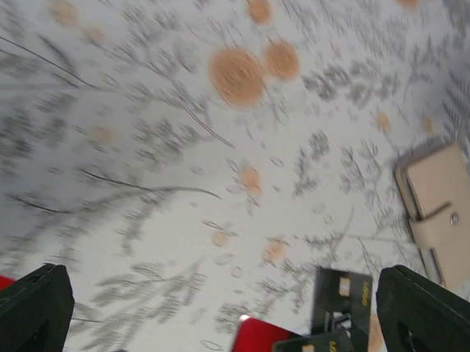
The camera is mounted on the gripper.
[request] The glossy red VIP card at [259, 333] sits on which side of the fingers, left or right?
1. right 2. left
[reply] 1
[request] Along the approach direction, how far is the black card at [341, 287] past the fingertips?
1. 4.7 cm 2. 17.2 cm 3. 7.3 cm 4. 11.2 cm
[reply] 4
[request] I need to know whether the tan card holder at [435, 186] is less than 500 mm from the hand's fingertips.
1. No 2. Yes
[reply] 2
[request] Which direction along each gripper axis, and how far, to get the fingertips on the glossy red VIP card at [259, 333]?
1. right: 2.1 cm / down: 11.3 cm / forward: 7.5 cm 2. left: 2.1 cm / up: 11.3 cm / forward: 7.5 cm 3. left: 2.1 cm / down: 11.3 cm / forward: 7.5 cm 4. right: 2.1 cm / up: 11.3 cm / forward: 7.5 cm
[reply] 1
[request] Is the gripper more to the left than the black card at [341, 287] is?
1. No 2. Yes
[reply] 2
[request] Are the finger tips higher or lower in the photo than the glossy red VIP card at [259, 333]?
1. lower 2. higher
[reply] 2
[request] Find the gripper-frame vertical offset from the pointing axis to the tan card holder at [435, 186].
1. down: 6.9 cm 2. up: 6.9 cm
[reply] 1
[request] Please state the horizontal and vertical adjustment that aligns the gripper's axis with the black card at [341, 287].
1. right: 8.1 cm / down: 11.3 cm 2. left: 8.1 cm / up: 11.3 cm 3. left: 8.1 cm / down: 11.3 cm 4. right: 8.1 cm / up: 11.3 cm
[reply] 1
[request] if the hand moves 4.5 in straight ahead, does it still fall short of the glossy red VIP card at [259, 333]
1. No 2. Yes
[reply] 1
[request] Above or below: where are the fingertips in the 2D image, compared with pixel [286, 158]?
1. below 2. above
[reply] 1
